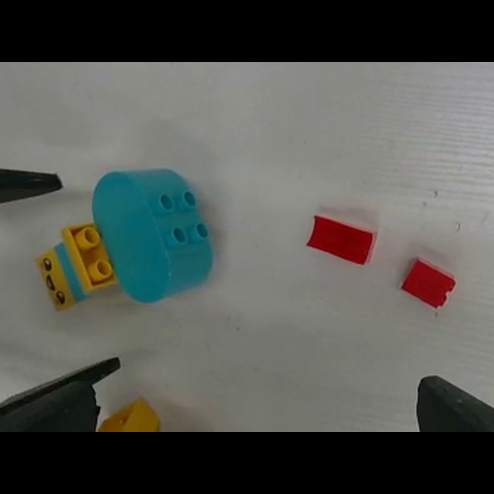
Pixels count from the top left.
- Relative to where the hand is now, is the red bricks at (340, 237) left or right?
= right
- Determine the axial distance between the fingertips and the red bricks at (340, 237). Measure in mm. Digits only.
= 123
